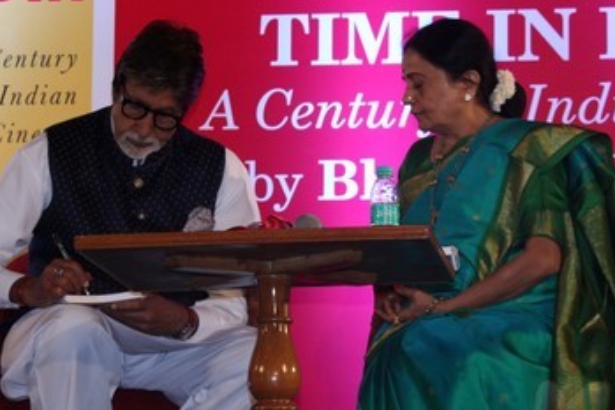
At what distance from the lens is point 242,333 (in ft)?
15.6

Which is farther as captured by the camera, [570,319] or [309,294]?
[309,294]

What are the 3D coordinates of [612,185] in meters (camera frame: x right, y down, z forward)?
(0.76, -0.05, 4.63)

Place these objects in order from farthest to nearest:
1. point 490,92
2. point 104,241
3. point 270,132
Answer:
point 270,132 → point 490,92 → point 104,241

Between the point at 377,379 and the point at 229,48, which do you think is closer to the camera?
the point at 377,379

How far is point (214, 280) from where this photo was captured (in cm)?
423

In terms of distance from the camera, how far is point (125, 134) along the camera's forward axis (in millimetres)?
4819

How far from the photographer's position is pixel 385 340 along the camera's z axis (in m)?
4.52

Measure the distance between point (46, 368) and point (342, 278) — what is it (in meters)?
0.80

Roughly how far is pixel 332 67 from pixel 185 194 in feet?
3.25

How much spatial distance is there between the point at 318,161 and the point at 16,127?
0.95 metres

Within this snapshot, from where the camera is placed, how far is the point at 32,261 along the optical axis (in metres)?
4.87

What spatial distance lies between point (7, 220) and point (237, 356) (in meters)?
0.69

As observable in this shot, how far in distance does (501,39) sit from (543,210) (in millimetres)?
1206

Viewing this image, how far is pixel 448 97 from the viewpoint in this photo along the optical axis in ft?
15.4

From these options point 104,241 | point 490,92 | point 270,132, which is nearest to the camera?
point 104,241

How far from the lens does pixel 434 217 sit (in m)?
4.66

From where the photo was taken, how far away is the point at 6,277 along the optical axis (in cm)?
457

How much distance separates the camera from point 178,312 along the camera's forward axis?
4.51m

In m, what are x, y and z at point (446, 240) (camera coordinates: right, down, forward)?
(0.35, 0.09, 4.60)

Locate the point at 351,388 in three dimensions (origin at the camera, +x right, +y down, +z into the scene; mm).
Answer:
(133, 553, 5557)

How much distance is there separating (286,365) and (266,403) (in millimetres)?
97

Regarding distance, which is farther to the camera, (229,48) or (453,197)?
(229,48)
